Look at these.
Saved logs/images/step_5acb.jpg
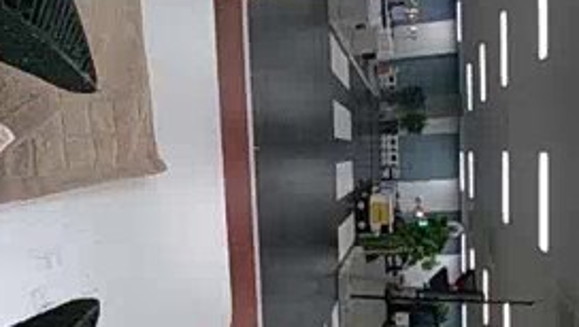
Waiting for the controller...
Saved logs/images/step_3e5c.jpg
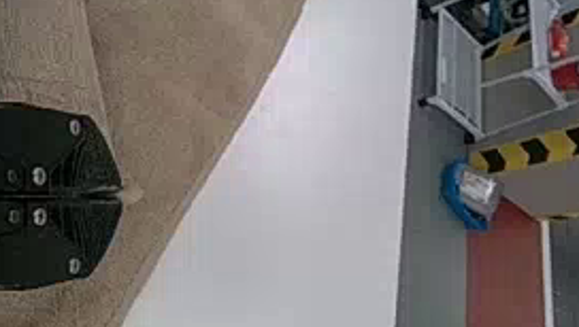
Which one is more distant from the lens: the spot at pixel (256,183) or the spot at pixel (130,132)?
spot at pixel (256,183)

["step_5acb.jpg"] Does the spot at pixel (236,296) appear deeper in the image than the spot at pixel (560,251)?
no

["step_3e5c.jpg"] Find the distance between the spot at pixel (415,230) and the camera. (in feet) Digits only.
6.2

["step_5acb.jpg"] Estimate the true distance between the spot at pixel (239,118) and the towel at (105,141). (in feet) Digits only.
8.8

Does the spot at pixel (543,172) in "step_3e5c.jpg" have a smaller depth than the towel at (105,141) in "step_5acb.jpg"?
no

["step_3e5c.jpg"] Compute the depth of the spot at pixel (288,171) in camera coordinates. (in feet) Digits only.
1.3

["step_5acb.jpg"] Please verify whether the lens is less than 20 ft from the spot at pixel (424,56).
no

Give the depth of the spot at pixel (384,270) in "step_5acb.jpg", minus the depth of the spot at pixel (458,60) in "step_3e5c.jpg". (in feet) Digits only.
24.1

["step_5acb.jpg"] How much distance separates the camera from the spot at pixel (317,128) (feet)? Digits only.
18.5

